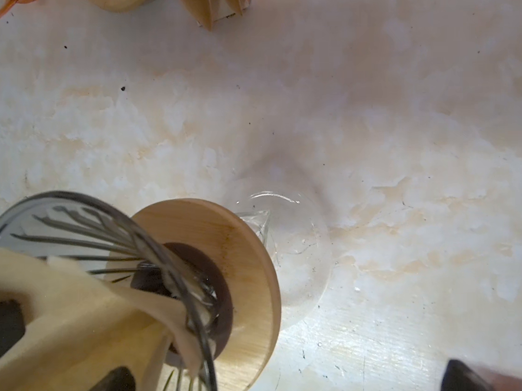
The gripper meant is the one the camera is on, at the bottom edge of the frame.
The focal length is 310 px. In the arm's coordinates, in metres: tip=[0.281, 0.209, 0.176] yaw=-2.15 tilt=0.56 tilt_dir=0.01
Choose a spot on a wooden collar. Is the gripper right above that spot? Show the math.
Wooden collar: pixel (239, 285)
Spot straight below the gripper: (350, 266)
Offset right in the picture ≈ -0.035 m
Offset up in the picture ≈ 0.014 m (measured parallel to the ground, though from here the point appears below the landing spot)
Picture right, in the arm's axes = (cos(yaw), sin(yaw)) = (cos(-2.15), sin(-2.15)) = (-0.547, -0.837)
Picture up, in the arm's axes = (-sin(yaw), cos(yaw)) = (0.837, -0.547)
Move = offset right × picture right + offset up × picture up = -0.035 × (-0.547, -0.837) + 0.014 × (0.837, -0.547) = (0.031, 0.022) m
Target = tip + move = (0.281, 0.209) + (0.031, 0.022) = (0.312, 0.231) m
Distance to move = √(0.031² + 0.022²) = 0.038 m
Lined up (within 0.02 m)? 0.038 ≥ 0.02, so no
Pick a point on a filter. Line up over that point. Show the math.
Filter: pixel (61, 318)
Spot straight below the gripper: (350, 266)
Offset right in the picture ≈ -0.088 m
Offset up in the picture ≈ 0.008 m (measured parallel to the ground, though from here the point appears below the landing spot)
Picture right, in the arm's axes = (cos(yaw), sin(yaw)) = (cos(-2.15), sin(-2.15)) = (-0.547, -0.837)
Picture up, in the arm's axes = (-sin(yaw), cos(yaw)) = (0.837, -0.547)
Move = offset right × picture right + offset up × picture up = -0.088 × (-0.547, -0.837) + 0.008 × (0.837, -0.547) = (0.055, 0.069) m
Target = tip + move = (0.281, 0.209) + (0.055, 0.069) = (0.336, 0.278) m
Distance to move = √(0.055² + 0.069²) = 0.088 m
Lined up to begin with (within 0.02 m)? 0.088 ≥ 0.02, so no
